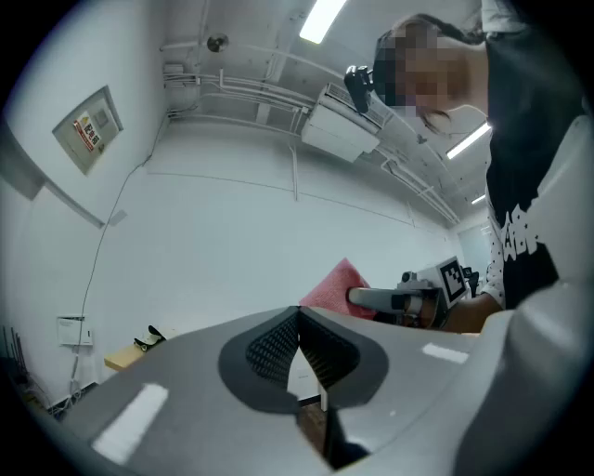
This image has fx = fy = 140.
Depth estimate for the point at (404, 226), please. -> 207 cm
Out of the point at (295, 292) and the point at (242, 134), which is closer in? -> the point at (295, 292)
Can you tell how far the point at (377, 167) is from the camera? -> 224 cm
